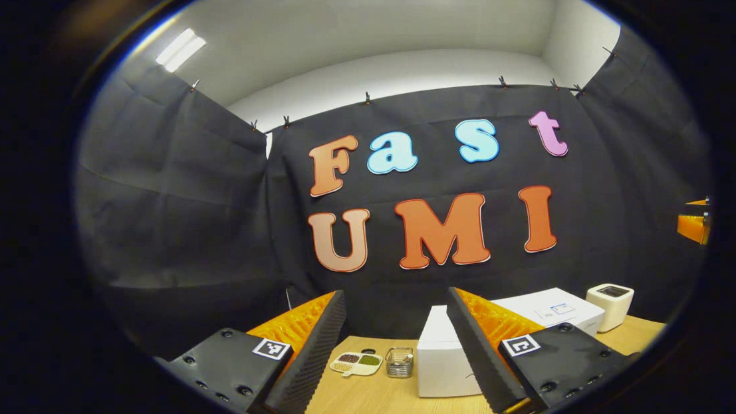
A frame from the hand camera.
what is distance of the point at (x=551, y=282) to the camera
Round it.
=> 54 centimetres.
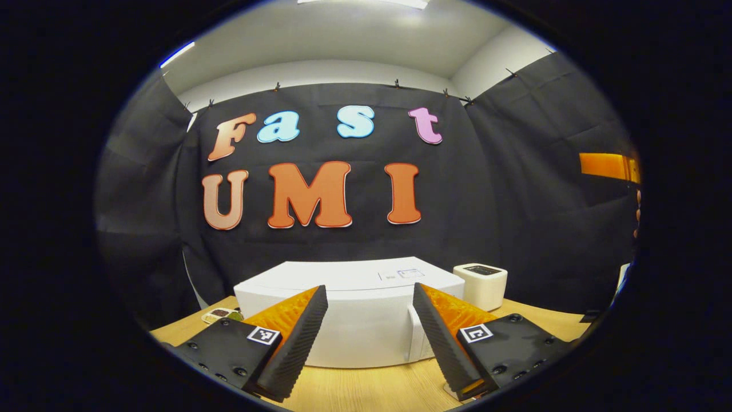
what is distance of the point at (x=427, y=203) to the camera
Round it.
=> 76 centimetres.
